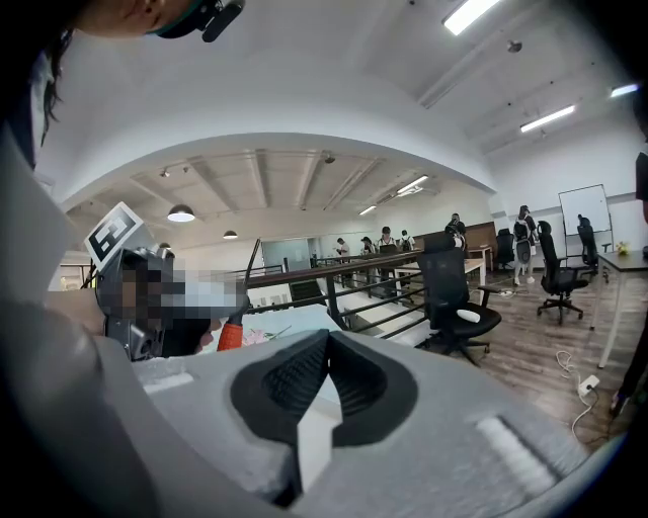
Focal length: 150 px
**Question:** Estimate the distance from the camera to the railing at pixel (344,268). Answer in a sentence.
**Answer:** The camera sees the railing at pixel (344,268) at a depth of 4.0 ft.

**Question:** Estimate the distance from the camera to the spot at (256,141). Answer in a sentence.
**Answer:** From where the picture was taken, the spot at (256,141) is about 3.6 ft away.

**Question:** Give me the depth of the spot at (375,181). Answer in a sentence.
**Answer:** The camera is separated from the spot at (375,181) by 15.6 ft.

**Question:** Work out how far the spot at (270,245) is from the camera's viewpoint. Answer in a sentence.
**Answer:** Relative to the camera, the spot at (270,245) sits at a depth of 18.4 ft.

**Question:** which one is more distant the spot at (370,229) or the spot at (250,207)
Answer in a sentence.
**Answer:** Of the two, the spot at (370,229) and the spot at (250,207), the farther is the spot at (370,229).

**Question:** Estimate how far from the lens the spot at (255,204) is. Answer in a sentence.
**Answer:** The z-distance from the camera to the spot at (255,204) is 17.3 ft.

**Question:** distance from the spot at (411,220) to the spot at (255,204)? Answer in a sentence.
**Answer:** The spot at (255,204) lies at a distance from the spot at (411,220) of about 19.6 ft.

